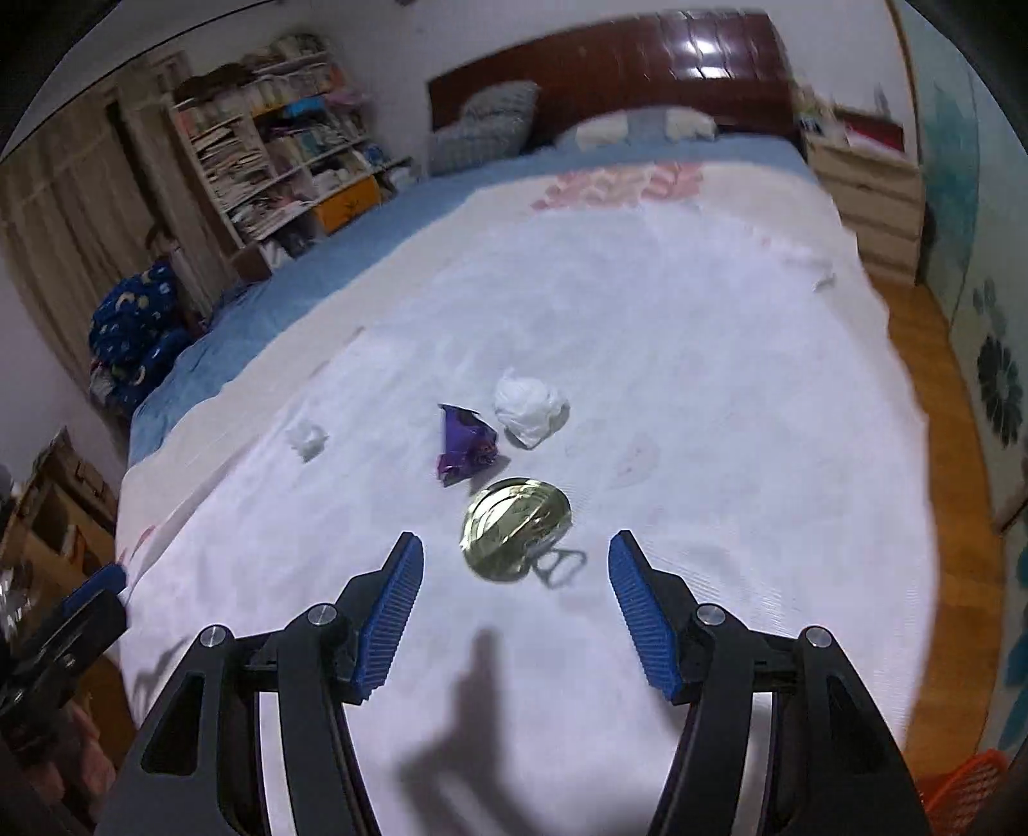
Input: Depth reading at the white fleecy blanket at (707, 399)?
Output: From the viewpoint of this photo, the white fleecy blanket is 207 mm away.
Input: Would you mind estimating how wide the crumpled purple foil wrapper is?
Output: The real width of the crumpled purple foil wrapper is roughly 31 mm.
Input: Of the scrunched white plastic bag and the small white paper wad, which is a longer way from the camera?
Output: Of the scrunched white plastic bag and the small white paper wad, the more distant from the viewpoint is the small white paper wad.
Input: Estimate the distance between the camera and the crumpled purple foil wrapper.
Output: In camera coordinates, the crumpled purple foil wrapper has a depth of 213 mm.
